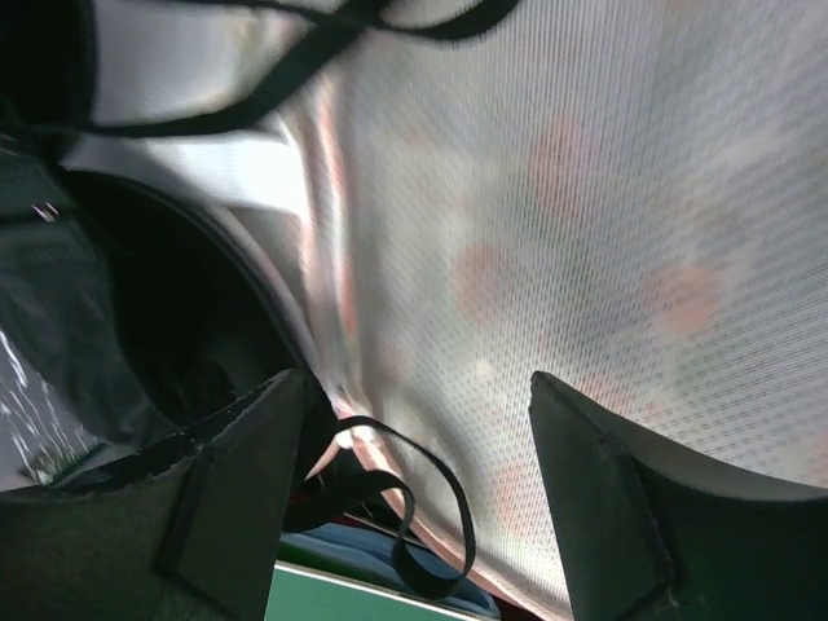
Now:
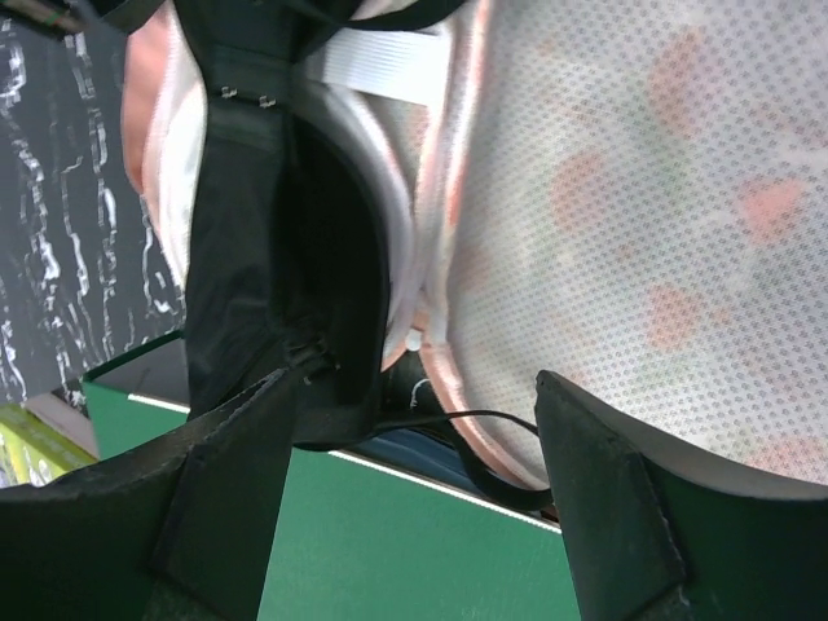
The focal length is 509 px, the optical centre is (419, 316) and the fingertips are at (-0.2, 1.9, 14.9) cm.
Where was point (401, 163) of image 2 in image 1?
[283, 272]
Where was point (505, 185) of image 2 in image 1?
[400, 282]
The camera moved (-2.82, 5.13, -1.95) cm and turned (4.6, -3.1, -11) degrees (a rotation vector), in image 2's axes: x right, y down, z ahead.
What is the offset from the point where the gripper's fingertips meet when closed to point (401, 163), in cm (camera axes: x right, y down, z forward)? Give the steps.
Same point in image 1: (283, 272)
Lens distortion: small
Without the rotation = (283, 272) rotated by (-4.6, 3.1, 11) degrees = (319, 291)
Parallax in y = 291 - 163 = 128 px
Pixels from centre = 291 - 316 = -25 px
Depth = (focal length * move down - pixels from centre * move ahead) / parallax = (509 * 5.13 - (-25) * (-1.95)) / 128 = (2611.17 - 48.75) / 128 = 2562.42 / 128 = 20.0 cm
Right of the camera = (x - centre x) * depth / focal length = (401 - 419) * 20.0 / 509 = -0.7 cm
Down from the camera = (y - centre y) * depth / focal length = (163 - 316) * 20.0 / 509 = -6.0 cm
Offset = (right, down, depth) - fingertips = (-0.7, -6.0, 20.0) - (-0.2, 1.9, 14.9) = (-0.5, -7.9, 5.1) cm
Would closing now pinch that exact spot? no
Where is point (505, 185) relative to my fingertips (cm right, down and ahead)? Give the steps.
Same point in image 1: (400, 282)
Lens distortion: small
Without the rotation = (400, 282) rotated by (-4.6, 3.1, 11) degrees = (430, 322)
Parallax in y = 322 - 185 = 137 px
Pixels from centre = 322 - 316 = 6 px
Depth = (focal length * move down - pixels from centre * move ahead) / parallax = (509 * 5.13 - 6 * (-1.95)) / 137 = (2611.17 - (-11.7)) / 137 = 2622.87 / 137 = 19.1 cm
Right of the camera = (x - centre x) * depth / focal length = (505 - 419) * 19.1 / 509 = 3.2 cm
Down from the camera = (y - centre y) * depth / focal length = (185 - 316) * 19.1 / 509 = -4.9 cm
Offset = (right, down, depth) - fingertips = (3.2, -4.9, 19.1) - (-0.2, 1.9, 14.9) = (3.4, -6.8, 4.2) cm
Would closing now pinch that exact spot? no
